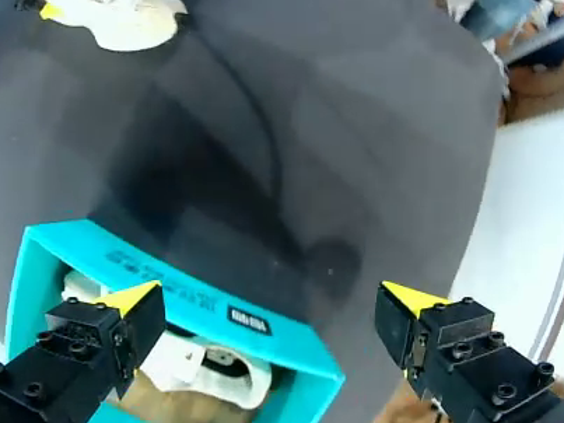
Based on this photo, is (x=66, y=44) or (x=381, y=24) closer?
(x=66, y=44)

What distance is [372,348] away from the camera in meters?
0.45

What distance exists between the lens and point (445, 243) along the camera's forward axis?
0.46 metres

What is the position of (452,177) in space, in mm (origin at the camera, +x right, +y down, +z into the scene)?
(303, -52, 460)

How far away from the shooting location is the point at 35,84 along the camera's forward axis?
325 millimetres

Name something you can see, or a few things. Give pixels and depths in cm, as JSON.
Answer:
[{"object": "table shoe", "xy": [114, 0], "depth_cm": 26.8}, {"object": "box", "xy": [287, 356], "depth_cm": 28.1}]

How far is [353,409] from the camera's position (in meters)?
0.45

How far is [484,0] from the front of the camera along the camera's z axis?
619mm

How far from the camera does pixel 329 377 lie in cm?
30.6

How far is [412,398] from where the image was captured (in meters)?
1.38

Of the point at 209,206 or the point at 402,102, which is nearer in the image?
the point at 209,206

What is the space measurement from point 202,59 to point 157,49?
0.07m

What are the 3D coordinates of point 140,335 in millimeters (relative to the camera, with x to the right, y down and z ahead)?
(-50, 46, 92)

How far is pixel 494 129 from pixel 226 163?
1.751 feet

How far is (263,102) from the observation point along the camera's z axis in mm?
396

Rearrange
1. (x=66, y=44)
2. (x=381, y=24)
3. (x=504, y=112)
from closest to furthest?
(x=66, y=44) < (x=381, y=24) < (x=504, y=112)

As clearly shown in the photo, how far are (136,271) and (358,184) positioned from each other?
1.057ft

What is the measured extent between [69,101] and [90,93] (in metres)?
0.04
